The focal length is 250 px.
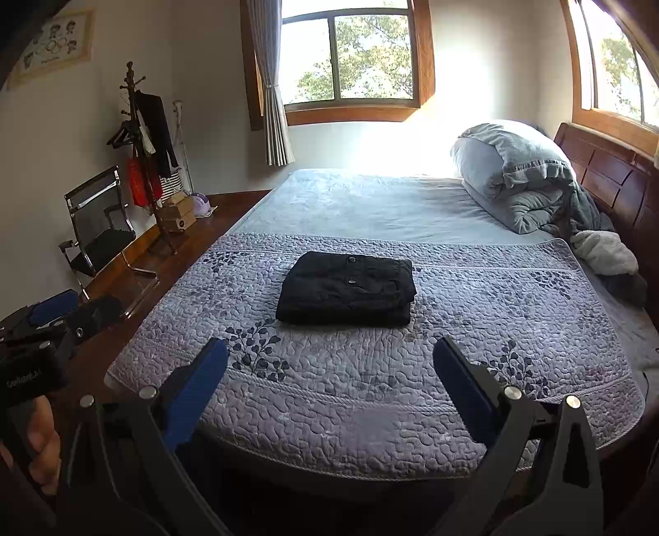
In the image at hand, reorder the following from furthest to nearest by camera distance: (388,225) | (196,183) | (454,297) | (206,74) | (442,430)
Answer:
(196,183)
(206,74)
(388,225)
(454,297)
(442,430)

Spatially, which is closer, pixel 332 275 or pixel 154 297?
pixel 332 275

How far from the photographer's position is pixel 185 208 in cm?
225.4

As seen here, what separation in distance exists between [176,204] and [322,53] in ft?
6.596

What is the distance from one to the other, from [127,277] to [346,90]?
257.6 cm

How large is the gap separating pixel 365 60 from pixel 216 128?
5.249 ft

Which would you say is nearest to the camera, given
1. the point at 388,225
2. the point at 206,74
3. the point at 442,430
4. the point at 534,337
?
the point at 442,430

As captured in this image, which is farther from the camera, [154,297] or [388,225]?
[154,297]

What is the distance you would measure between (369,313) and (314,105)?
2.149m

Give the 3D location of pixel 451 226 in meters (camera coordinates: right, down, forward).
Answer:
(0.528, -0.191, 1.008)

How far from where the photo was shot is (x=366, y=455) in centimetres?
35.1

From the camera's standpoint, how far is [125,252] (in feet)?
5.977

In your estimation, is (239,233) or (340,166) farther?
(340,166)

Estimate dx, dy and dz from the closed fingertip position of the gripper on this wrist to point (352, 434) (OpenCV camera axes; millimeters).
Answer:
(37, 261, 256)

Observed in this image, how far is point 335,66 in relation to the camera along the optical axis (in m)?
1.717

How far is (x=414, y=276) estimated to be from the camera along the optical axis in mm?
755

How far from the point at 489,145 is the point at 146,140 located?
2357mm

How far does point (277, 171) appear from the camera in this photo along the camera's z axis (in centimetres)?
234.4

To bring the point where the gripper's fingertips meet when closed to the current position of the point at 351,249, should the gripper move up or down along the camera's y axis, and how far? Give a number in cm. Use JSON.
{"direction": "up", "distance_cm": 11.2}

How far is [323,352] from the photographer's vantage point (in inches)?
21.22

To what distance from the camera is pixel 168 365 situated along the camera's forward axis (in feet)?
1.658

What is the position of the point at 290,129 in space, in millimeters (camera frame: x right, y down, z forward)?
(-377, -1305, 2069)

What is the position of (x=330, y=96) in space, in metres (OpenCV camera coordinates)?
(-0.006, -1.589, 1.928)

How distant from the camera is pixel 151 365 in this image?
498 millimetres

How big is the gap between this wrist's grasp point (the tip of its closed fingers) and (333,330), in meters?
0.473

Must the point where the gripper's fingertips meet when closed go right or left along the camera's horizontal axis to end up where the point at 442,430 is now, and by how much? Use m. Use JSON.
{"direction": "right", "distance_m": 0.206}

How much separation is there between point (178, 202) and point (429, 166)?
2448 millimetres
